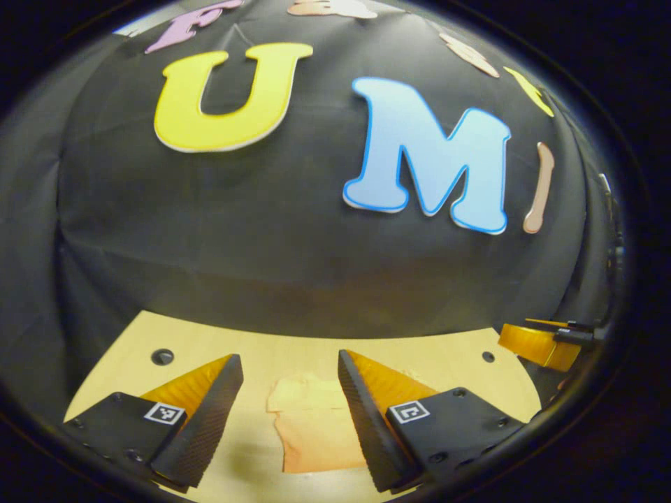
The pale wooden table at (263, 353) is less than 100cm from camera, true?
Yep
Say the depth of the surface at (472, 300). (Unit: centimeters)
Maybe 58.9cm.
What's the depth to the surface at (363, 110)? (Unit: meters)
0.372m or so.
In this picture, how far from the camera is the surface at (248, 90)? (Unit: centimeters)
Around 31.7cm.
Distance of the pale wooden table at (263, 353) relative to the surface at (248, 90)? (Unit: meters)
Somewhere around 0.657m.
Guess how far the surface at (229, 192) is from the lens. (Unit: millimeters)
375mm from the camera.
